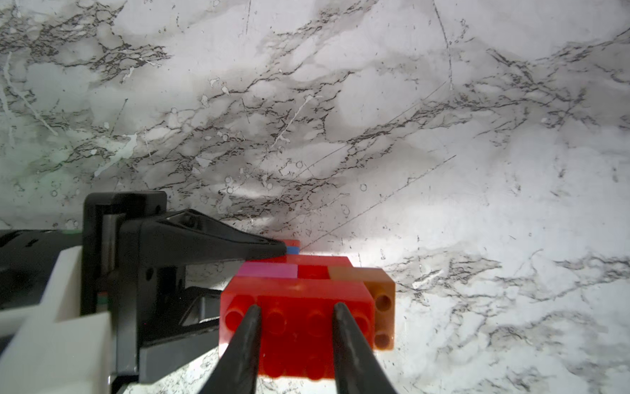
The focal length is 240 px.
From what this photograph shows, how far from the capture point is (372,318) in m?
0.10

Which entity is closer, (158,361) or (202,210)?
(158,361)

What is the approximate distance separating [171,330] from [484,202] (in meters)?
0.22

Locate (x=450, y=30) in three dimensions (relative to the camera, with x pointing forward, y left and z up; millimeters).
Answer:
(182, -101, 117)

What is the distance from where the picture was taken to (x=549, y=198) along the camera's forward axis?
0.19 m

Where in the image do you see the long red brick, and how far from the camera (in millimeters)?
(298,347), 95 millimeters

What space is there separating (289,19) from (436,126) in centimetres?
13.5

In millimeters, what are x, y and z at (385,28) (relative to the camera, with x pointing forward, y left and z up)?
(179, -53, 119)

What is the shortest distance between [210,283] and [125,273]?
0.279 feet

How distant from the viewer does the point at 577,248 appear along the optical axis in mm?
197

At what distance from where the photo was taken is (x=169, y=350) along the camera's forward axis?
0.381 ft

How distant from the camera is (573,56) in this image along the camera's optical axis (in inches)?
7.39

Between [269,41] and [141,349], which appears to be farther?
[269,41]

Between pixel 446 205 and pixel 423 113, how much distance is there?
68mm

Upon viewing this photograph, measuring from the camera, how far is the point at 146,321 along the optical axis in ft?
0.38

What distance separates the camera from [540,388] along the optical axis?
202 mm

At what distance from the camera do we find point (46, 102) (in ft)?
0.56
